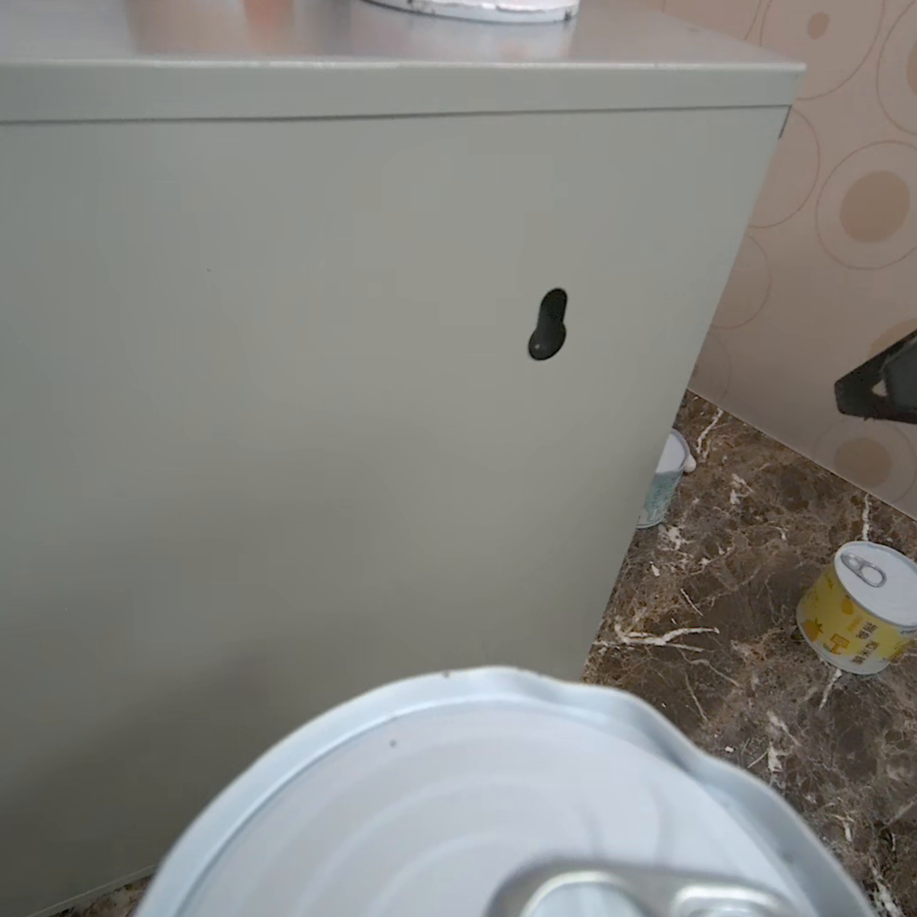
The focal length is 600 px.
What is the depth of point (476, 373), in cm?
19.9
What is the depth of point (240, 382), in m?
0.17
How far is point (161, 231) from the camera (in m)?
0.14
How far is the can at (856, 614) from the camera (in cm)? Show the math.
Physical size ≈ 9.7 cm
Opposite edges: (817, 653), (911, 560)
Apparent size = √((911 − 817)² + (653 − 560)²) = 132 px
Depth = focal length × physical size ÷ apparent size = 600 × 9.7 ÷ 132 = 44.1 cm
